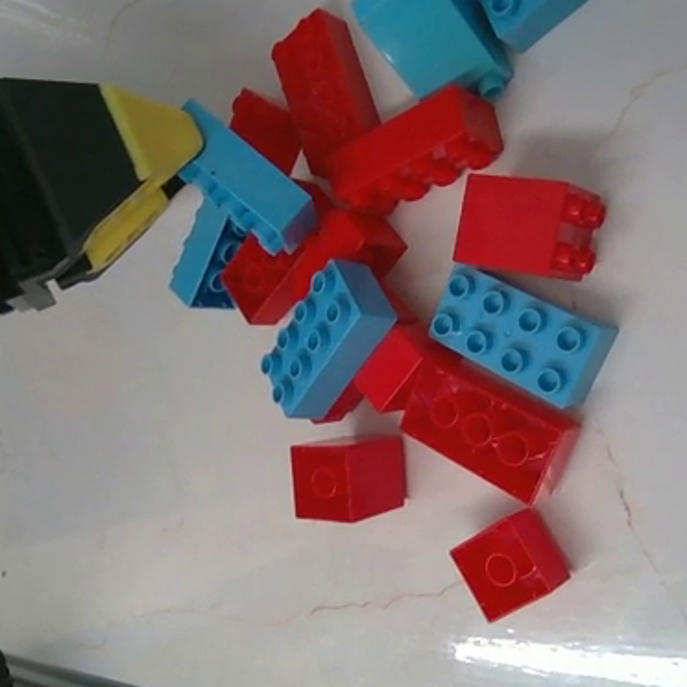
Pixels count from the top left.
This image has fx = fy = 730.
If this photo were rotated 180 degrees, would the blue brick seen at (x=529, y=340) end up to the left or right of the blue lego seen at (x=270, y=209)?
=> left
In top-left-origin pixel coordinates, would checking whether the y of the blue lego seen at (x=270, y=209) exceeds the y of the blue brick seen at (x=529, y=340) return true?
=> no
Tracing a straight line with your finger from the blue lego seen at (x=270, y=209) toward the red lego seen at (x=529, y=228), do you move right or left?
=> right
